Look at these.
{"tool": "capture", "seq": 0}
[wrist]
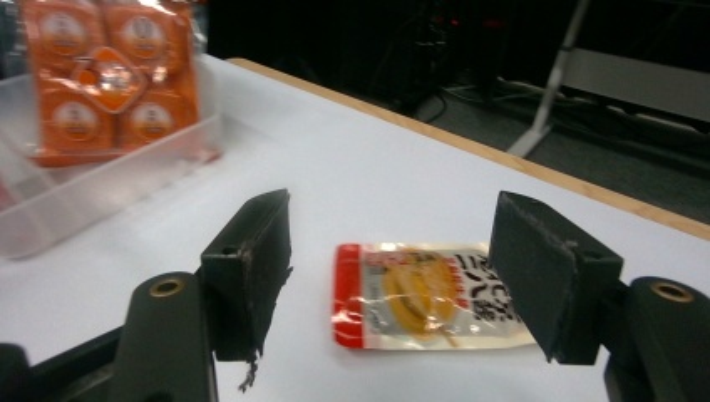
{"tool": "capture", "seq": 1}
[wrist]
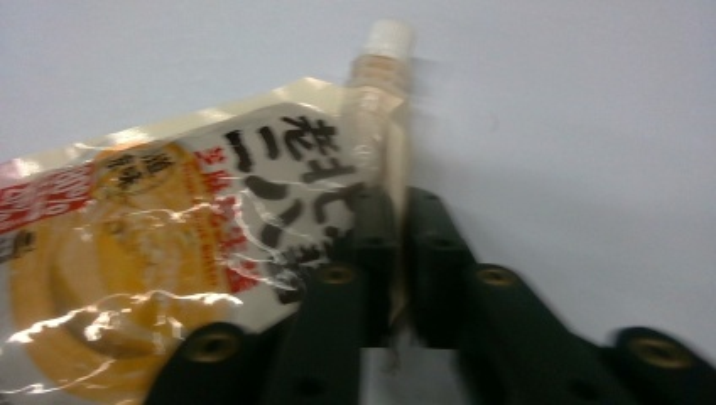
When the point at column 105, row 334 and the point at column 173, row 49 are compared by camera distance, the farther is the point at column 173, row 49.
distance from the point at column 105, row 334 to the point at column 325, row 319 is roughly 6.1 centimetres
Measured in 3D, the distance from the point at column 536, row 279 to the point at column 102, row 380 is 11.3 centimetres.
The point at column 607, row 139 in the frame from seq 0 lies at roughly 160.1 centimetres from the camera.
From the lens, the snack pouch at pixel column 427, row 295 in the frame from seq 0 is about 24.5 centimetres away.
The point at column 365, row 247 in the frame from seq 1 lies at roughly 7.3 centimetres from the camera.
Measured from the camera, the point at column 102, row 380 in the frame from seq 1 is 8.4 centimetres away.
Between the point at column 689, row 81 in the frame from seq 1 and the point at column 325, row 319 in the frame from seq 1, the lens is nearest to the point at column 325, row 319 in the frame from seq 1.
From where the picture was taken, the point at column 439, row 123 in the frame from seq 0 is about 171.9 centimetres away.
